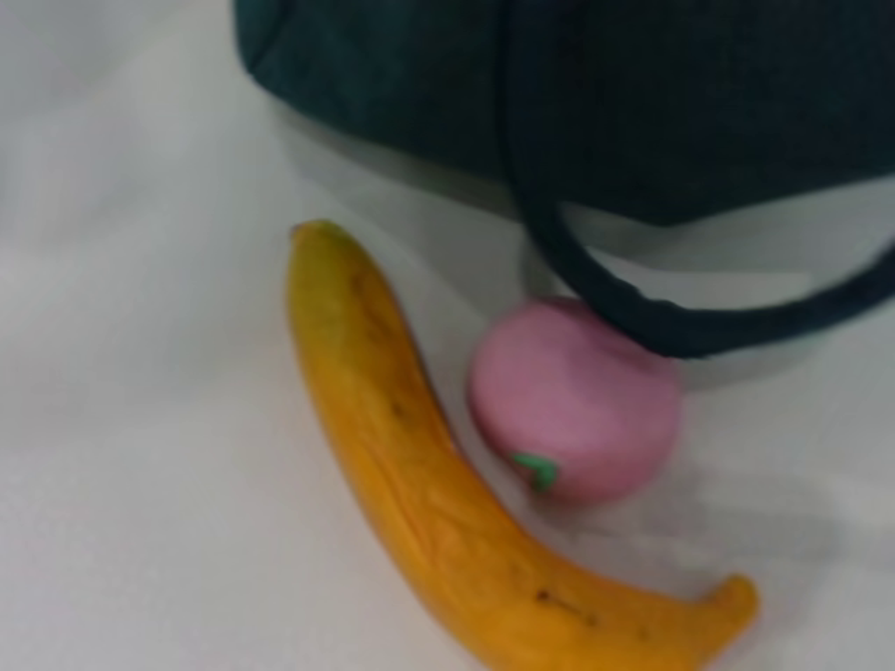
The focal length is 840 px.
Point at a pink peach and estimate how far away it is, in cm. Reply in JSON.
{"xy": [572, 399], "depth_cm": 28.5}
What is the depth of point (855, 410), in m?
0.33
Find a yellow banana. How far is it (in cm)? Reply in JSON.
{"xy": [407, 489], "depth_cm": 28.2}
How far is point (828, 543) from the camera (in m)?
0.32
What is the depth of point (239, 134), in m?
0.33
